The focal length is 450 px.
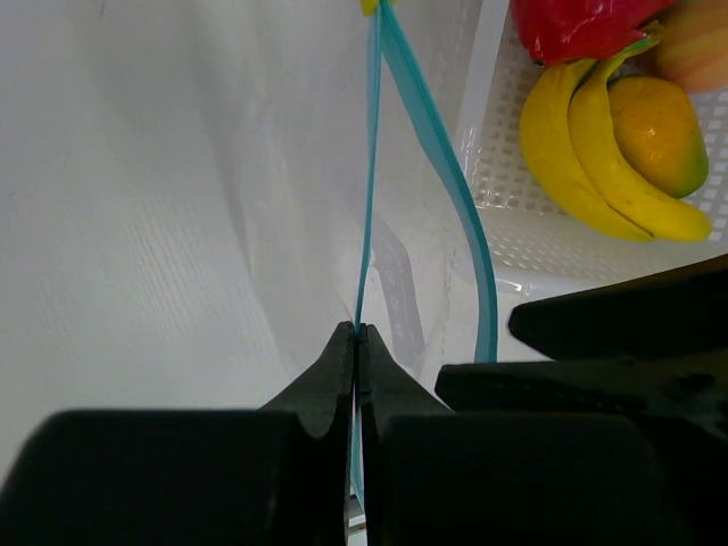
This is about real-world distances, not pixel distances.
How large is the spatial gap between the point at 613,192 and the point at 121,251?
1.101 ft

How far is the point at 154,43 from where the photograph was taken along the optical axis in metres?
0.277

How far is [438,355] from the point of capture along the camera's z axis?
38.4 centimetres

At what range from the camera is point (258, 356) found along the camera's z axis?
0.348 meters

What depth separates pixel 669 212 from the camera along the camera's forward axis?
30.1cm

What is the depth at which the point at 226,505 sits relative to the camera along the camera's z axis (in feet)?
0.095

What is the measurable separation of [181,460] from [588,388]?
0.089 metres

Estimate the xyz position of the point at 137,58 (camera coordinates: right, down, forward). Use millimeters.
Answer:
(-144, -138, 277)

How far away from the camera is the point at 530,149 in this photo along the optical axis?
0.311 metres

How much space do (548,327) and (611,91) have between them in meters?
0.223

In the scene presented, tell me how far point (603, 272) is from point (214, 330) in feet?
0.927

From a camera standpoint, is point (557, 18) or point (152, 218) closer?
point (557, 18)

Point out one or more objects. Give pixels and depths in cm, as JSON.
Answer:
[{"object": "orange-green round fruit", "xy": [654, 131], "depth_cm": 29.2}]

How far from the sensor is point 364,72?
1.012 feet

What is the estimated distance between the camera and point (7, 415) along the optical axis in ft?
1.044

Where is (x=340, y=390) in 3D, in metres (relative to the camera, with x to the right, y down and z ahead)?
(-0.005, 0.022, 0.088)

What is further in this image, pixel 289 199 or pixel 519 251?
pixel 289 199
